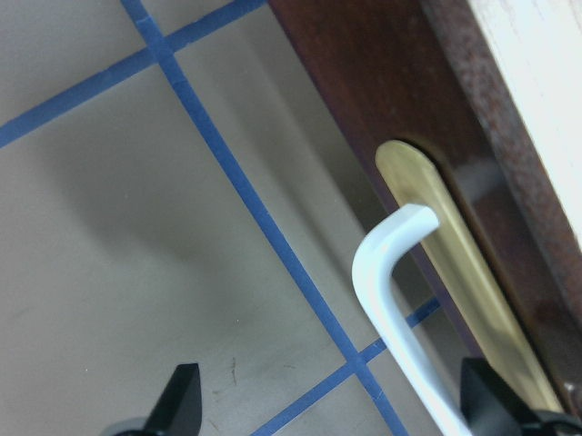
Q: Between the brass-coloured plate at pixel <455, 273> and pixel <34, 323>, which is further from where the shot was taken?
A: pixel <34, 323>
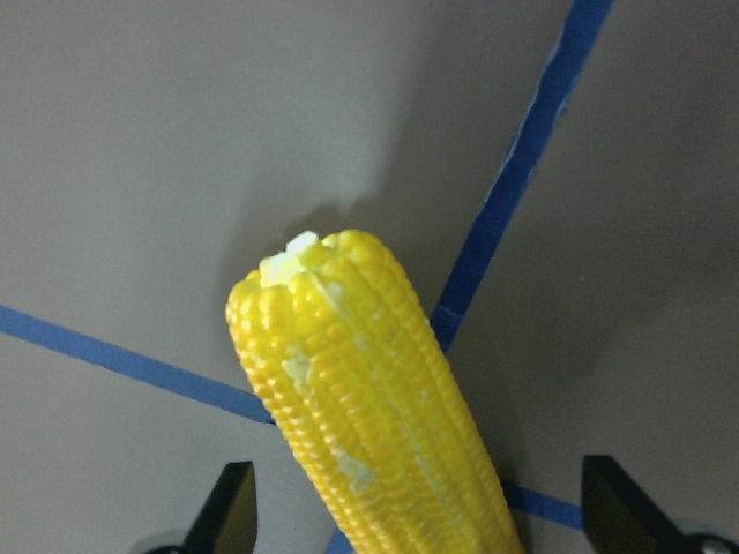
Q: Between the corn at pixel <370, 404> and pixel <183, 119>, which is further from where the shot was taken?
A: pixel <183, 119>
